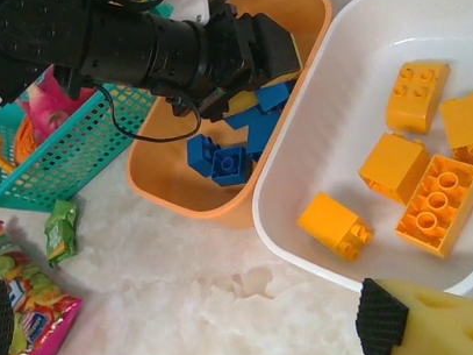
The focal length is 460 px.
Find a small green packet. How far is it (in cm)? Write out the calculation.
Position in the image: (61, 224)
Edge pixels: (61, 200), (61, 260)
Size in pixels = 260 − 200 = 60 px
True size ≈ 7.5 cm
Depth = focal length × true size ÷ size in pixels = 460 × 7.5 ÷ 60 = 57.5 cm
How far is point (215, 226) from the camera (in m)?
0.444
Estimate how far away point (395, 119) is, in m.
0.368
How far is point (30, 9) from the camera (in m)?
0.254
